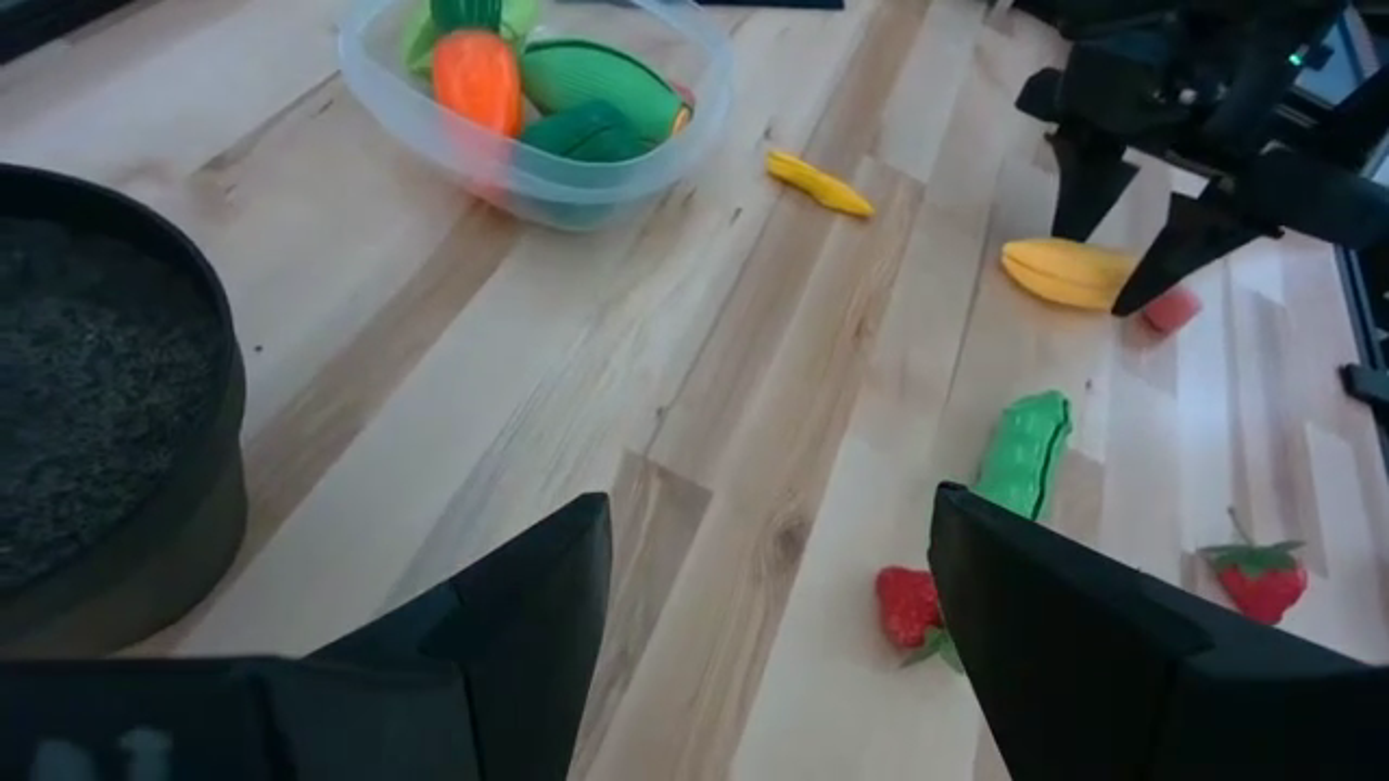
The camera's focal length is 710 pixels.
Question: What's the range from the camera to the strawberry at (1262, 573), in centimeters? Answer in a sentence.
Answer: The camera is separated from the strawberry at (1262, 573) by 31.8 cm.

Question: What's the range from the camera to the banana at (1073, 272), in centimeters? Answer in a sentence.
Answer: The camera is separated from the banana at (1073, 272) by 39.3 cm.

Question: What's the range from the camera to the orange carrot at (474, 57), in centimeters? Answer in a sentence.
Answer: The camera is separated from the orange carrot at (474, 57) by 31.3 cm.

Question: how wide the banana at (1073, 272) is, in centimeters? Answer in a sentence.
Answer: From the image, the width of the banana at (1073, 272) is estimated at 3.5 cm.

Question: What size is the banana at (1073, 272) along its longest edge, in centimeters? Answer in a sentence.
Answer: Along its longest axis, the banana at (1073, 272) measures 7.0 cm.

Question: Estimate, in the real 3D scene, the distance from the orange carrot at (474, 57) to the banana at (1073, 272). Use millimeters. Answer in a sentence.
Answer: The distance from the orange carrot at (474, 57) to the banana at (1073, 272) is 331 mm.

